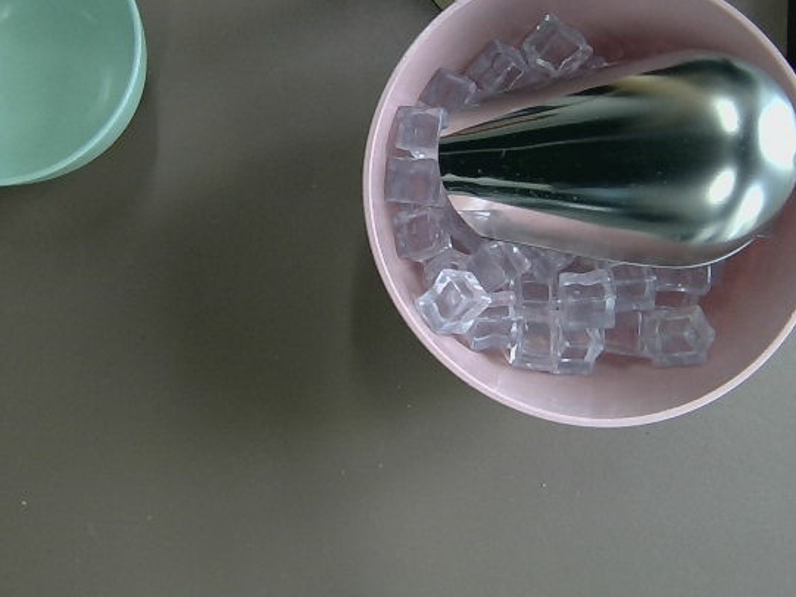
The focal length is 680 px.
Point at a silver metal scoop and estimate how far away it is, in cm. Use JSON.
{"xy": [664, 163], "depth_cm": 27.0}
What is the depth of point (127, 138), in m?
0.37
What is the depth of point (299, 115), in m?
0.38
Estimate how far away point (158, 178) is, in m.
0.37
